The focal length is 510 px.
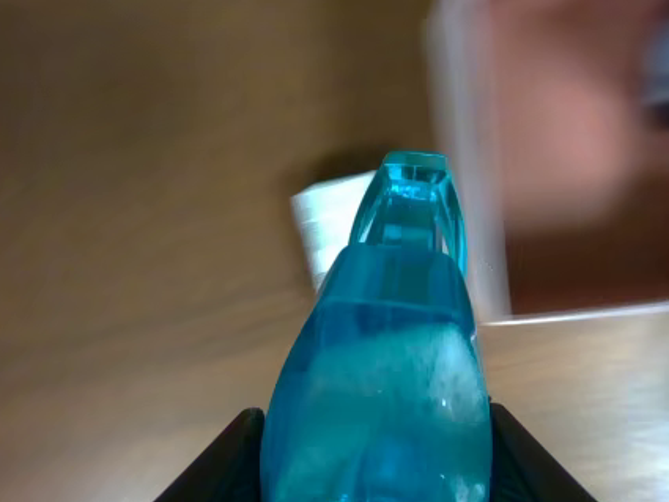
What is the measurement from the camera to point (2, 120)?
0.38 metres

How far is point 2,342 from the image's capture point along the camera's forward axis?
389mm

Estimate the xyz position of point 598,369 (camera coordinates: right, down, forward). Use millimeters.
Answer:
(194, 87, 357)

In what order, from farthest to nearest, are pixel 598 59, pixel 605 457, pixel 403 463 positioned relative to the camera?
pixel 605 457, pixel 598 59, pixel 403 463

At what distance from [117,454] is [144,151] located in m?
0.22

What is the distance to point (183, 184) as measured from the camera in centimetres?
37.0

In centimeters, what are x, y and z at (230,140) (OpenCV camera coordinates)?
(-7.2, -7.7, 36.5)

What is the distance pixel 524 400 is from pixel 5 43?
44.6 cm

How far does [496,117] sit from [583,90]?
0.06 metres

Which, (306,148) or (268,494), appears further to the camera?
(306,148)

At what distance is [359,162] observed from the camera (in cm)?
35.9

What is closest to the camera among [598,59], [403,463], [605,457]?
[403,463]

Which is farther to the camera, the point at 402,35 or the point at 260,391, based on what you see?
the point at 260,391

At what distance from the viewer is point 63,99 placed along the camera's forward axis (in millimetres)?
372

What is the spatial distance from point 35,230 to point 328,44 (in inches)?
9.66

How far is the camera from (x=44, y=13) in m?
0.37

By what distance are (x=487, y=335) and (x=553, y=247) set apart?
7.9cm

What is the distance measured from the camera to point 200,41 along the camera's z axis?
14.24 inches

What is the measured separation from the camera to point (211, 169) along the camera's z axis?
0.37 m

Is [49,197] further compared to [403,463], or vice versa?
[49,197]

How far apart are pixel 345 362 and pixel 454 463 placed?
2.1cm

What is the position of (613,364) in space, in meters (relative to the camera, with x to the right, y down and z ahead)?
(0.204, 0.083, 0.356)

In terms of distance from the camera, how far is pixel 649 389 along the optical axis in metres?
0.35
